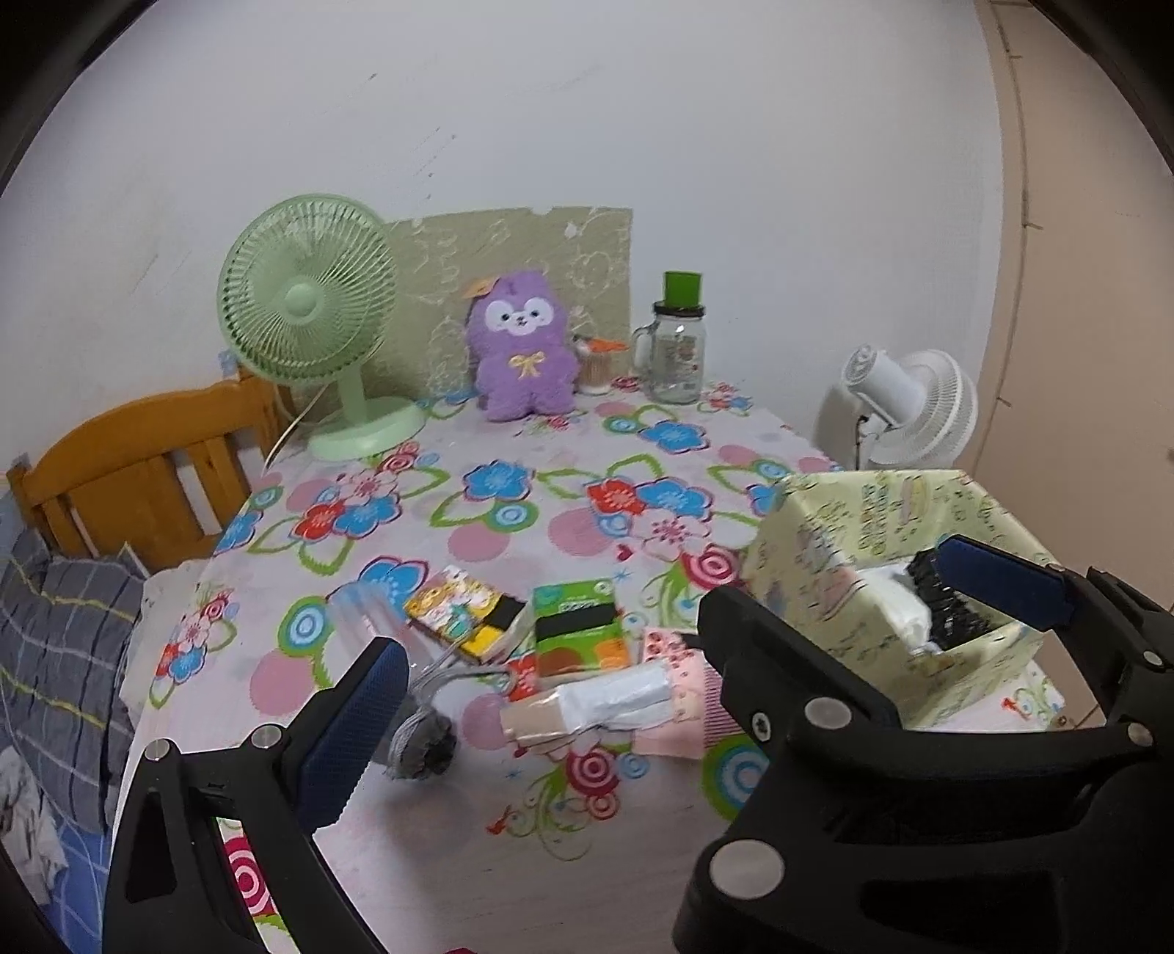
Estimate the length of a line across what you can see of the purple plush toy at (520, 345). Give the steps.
True span ~ 12.3 cm
Edge pixels: (475, 354), (566, 338)
Apparent span = sqrt((566 - 475)**2 + (354 - 338)**2) = 92 px
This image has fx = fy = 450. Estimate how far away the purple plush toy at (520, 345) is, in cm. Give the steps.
Depth = focal length * true span / apparent span = 450 * 12.3 / 92 = 60.2 cm
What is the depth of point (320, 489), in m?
0.45
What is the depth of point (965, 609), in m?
0.24
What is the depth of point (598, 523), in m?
0.39
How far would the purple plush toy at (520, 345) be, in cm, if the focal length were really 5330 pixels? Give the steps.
Depth = focal length * true span / apparent span = 5330 * 12.3 / 92 = 712.6 cm
